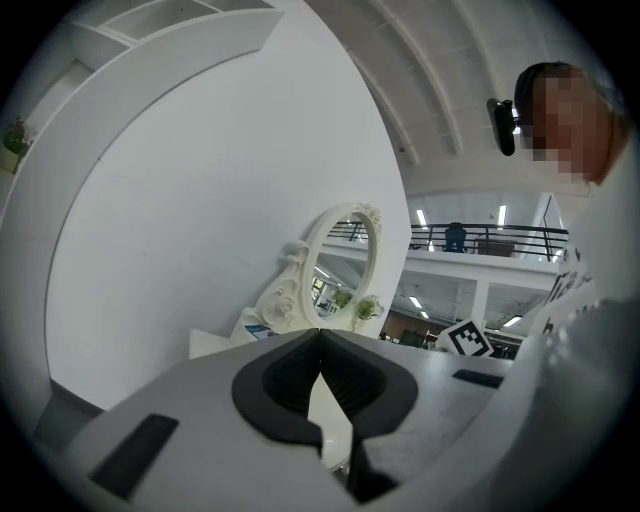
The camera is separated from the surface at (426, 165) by 11.2 feet.
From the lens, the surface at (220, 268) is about 1.5 feet away.
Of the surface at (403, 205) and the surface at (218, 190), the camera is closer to the surface at (218, 190).
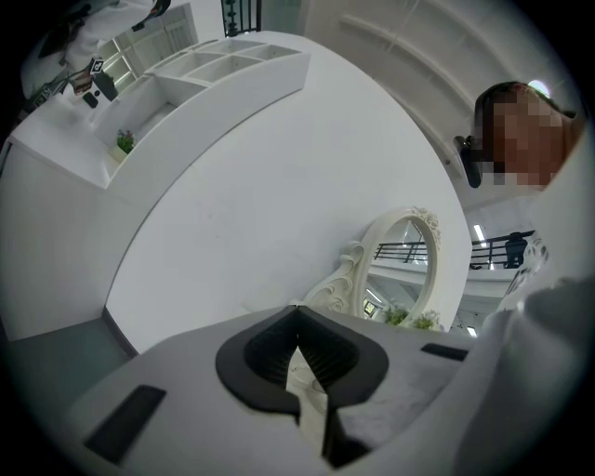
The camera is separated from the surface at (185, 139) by 1.3 feet.
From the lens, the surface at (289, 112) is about 2.0 feet away.
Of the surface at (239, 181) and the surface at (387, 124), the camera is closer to the surface at (239, 181).
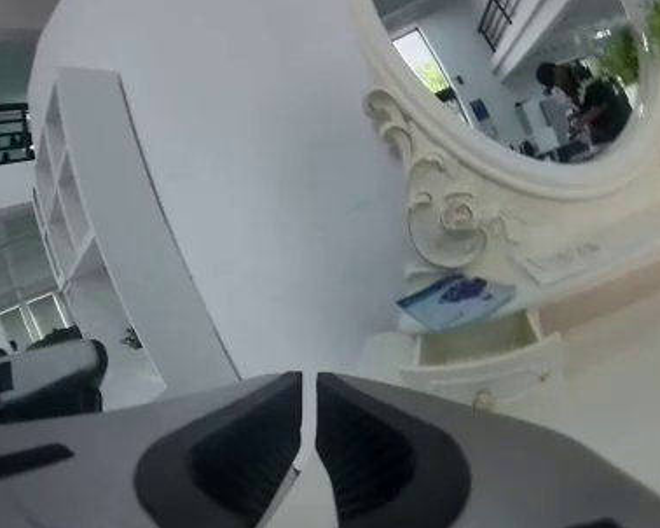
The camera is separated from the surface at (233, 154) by 1.9 feet.
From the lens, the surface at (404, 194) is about 1.6 feet away.
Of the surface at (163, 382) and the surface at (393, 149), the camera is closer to the surface at (393, 149).
